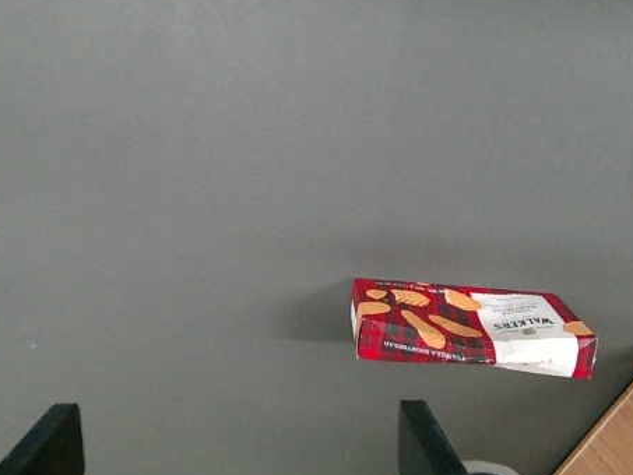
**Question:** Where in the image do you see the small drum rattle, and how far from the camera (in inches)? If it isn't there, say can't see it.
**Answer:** can't see it

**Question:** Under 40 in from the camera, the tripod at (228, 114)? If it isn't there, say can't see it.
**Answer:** can't see it

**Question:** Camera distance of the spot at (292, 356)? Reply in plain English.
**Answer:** Roughly 24.0 in from the viewpoint.

